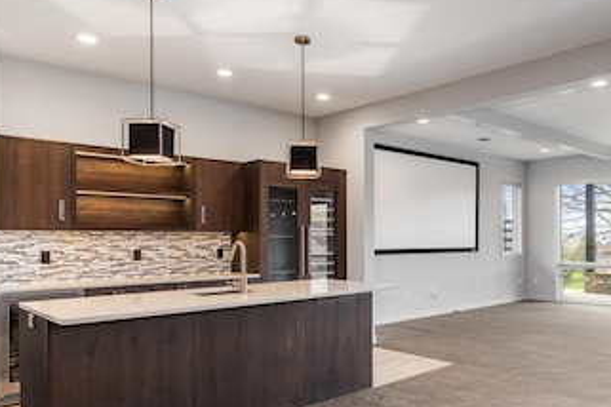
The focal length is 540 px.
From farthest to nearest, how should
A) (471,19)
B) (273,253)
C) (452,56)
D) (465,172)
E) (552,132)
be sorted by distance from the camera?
(465,172) > (552,132) > (273,253) > (452,56) > (471,19)

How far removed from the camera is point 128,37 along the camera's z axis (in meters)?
4.58

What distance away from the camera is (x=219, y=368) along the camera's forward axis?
3450 mm

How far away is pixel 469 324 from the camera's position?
7.39 meters

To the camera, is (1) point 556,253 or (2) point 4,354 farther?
(1) point 556,253

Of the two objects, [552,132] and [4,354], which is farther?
[552,132]

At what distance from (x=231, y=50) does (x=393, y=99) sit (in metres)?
2.09

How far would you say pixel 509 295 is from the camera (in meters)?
9.99

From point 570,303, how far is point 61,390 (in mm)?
9098

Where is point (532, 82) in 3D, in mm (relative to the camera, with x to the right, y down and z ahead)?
(2008, -1055, 4688)

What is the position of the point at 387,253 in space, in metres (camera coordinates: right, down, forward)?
(1.23, 0.75, 7.82)

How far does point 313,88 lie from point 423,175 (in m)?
3.25

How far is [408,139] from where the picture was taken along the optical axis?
825 cm

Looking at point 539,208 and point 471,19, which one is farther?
point 539,208

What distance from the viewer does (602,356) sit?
520 cm

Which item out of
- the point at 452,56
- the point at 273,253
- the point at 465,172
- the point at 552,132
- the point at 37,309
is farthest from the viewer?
the point at 465,172

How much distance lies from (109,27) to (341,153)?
312 cm

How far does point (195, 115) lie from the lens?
621cm

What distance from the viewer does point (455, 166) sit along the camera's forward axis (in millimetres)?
8985

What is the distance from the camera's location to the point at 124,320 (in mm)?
3104

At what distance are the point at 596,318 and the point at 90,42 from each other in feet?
24.5

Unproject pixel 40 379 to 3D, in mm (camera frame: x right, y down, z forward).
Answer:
(-1402, 959, 3025)

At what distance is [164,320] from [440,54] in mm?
3129
